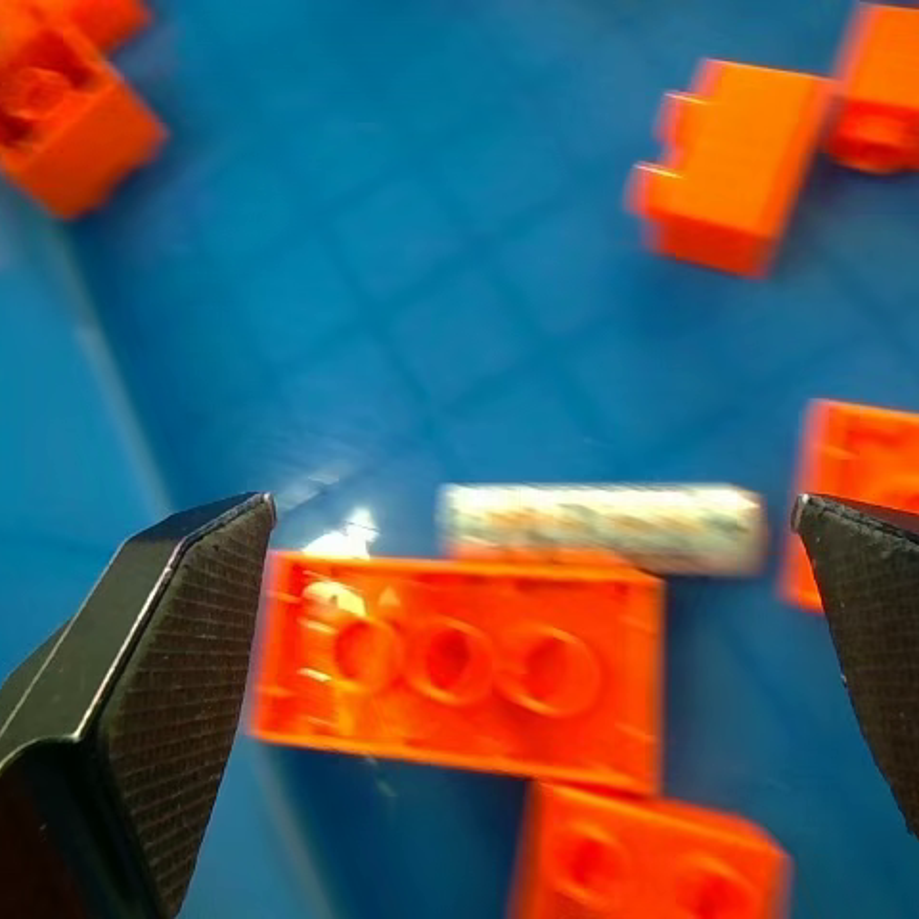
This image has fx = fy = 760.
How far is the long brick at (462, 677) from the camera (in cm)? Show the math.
Actual size: about 3.1 cm
Endpoints: (451, 763), (479, 559)
Apparent size = sqrt((479 - 451)^2 + (763 - 559)^2) = 206 px
Depth = focal length * actual size / apparent size = 760 * 3.1 / 206 = 11.4 cm
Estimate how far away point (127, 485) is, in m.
0.15
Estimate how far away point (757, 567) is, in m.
0.13
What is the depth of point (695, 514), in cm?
12.1
